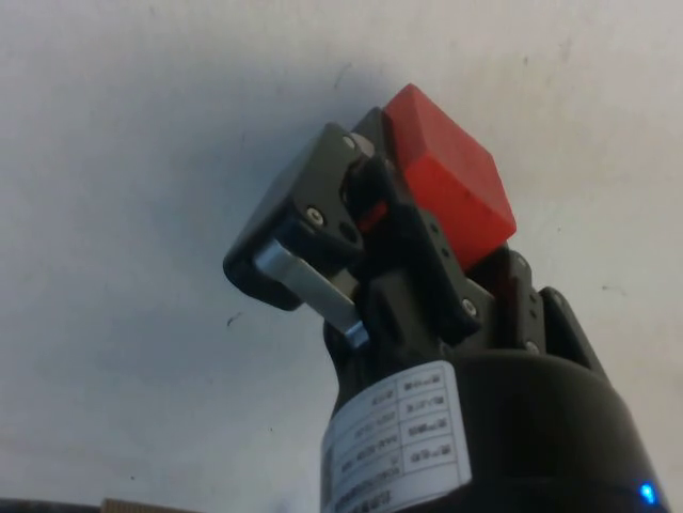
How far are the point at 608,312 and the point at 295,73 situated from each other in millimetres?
249

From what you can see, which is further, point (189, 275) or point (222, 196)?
point (189, 275)

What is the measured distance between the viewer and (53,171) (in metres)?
0.325

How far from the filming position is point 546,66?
0.963 feet

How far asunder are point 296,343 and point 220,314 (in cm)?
5.4

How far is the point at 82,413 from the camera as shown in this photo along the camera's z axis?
0.467 metres

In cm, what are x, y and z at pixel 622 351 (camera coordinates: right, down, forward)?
(18.5, 5.5, 43.4)

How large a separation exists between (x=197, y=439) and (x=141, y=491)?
0.095m

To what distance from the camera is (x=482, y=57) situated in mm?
290

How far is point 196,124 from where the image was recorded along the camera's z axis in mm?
309

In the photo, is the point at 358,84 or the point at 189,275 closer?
the point at 358,84

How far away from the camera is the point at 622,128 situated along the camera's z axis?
1.040 feet

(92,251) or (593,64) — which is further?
(92,251)

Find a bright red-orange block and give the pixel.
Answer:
(448, 182)

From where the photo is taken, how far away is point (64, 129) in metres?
0.309

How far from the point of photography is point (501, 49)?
28.7cm

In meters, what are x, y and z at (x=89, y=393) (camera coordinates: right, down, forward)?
(-0.176, 0.087, 0.451)

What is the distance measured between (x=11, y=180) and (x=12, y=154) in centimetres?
1.6
